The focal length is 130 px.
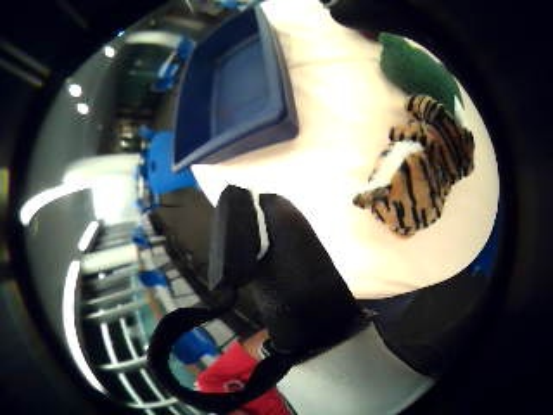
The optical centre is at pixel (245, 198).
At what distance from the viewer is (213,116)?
283mm

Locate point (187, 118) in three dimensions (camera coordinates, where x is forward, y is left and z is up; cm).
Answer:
(24.9, 12.7, 17.5)

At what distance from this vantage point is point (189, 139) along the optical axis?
0.830 ft

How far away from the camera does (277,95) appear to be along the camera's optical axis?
0.284 feet

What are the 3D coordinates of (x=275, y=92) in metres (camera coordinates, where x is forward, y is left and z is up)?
(0.087, -0.024, 0.084)

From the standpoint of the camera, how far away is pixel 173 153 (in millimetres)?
234

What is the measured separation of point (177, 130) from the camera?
235 millimetres

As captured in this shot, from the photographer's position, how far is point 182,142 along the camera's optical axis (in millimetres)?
243

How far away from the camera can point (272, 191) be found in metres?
0.209

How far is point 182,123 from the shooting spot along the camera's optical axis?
0.793 feet

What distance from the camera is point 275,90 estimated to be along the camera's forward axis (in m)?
0.086
